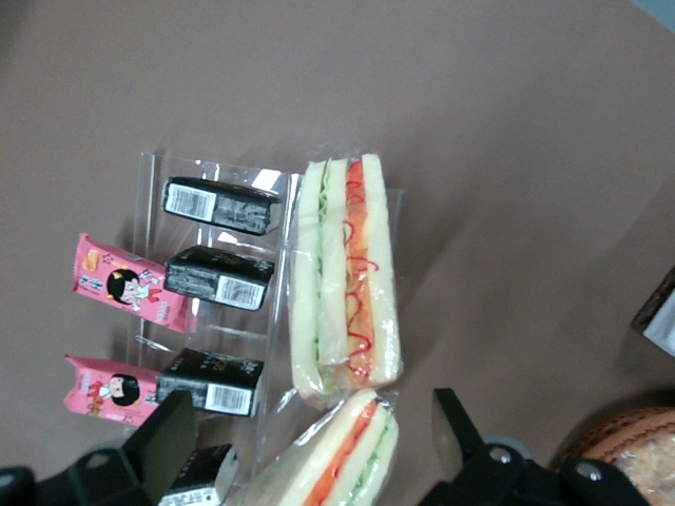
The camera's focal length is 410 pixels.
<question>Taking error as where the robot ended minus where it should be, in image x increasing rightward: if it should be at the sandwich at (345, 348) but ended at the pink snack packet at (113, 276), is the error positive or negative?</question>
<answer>negative</answer>
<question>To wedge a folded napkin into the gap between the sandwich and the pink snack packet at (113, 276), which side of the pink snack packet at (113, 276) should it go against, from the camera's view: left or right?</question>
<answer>right</answer>
